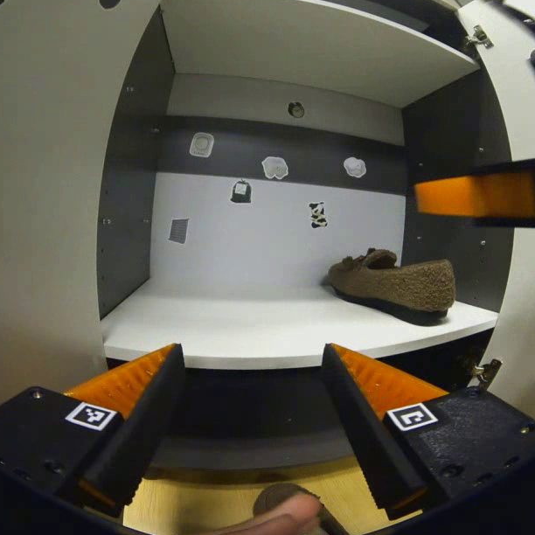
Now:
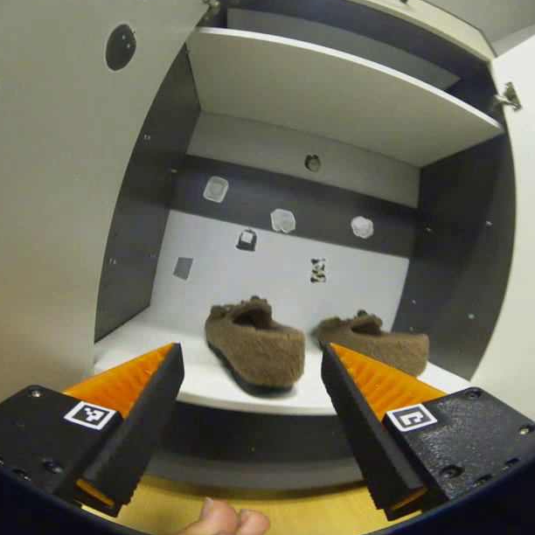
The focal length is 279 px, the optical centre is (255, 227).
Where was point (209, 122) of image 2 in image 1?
[185, 82]
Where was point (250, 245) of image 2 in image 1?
[245, 196]
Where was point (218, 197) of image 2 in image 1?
[205, 152]
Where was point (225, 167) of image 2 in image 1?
[208, 123]
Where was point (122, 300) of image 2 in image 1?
[125, 268]
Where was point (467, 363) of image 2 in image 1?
[490, 296]
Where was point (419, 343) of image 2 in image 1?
[443, 267]
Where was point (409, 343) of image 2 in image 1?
[434, 269]
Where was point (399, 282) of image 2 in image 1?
[399, 220]
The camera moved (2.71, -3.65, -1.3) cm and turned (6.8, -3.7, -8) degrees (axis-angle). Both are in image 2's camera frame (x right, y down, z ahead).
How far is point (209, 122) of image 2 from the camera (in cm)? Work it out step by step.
Match in image 1: (185, 82)
Lens distortion: too large to triangulate
Depth ≈ 49.2 cm
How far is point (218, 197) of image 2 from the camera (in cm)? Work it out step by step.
Match in image 1: (205, 152)
Lens distortion: too large to triangulate
Depth ≈ 48.5 cm
